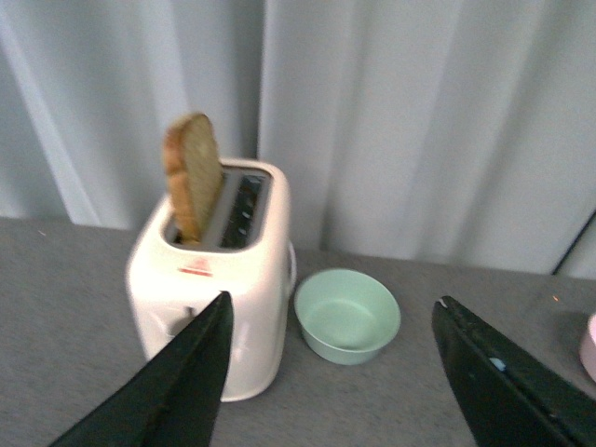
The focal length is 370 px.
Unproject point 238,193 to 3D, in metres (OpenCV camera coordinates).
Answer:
(-0.063, -0.038, 0.398)

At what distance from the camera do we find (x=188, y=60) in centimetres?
39.1

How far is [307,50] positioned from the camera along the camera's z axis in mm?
398

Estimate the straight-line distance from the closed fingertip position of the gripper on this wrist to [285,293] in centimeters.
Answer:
27.4

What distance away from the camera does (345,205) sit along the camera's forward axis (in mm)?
534

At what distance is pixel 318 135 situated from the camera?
470 millimetres

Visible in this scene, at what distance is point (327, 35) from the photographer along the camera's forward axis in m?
0.40

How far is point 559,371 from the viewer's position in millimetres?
440

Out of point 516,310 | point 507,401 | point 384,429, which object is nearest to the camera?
point 507,401

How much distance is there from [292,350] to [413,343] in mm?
150

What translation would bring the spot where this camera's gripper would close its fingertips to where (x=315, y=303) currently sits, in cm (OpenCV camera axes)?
(1.3, 7.2, 36.6)

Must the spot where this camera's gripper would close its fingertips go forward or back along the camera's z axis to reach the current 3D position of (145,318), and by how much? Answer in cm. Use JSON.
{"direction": "forward", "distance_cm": 20.1}

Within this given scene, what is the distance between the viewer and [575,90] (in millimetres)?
422

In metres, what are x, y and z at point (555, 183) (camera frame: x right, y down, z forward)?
(0.342, -0.059, 0.488)

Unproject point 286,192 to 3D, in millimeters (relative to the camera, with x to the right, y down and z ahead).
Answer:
(-12, -39, 401)

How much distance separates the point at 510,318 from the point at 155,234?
466mm

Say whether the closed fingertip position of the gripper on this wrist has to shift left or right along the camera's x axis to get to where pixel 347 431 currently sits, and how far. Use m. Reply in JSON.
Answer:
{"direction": "right", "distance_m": 0.040}

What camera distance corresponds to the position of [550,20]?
1.274ft

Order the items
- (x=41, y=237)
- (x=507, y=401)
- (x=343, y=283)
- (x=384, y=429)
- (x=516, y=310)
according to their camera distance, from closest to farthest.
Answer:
1. (x=507, y=401)
2. (x=384, y=429)
3. (x=343, y=283)
4. (x=516, y=310)
5. (x=41, y=237)

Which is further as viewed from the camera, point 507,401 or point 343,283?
point 343,283

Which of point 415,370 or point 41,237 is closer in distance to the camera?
point 415,370

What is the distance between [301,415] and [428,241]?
1.082 feet

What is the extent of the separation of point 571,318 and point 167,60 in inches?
24.21

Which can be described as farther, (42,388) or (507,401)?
(42,388)

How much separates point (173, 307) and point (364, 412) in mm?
228

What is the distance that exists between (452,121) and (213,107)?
11.22 inches

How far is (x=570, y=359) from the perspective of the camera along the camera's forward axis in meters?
0.45
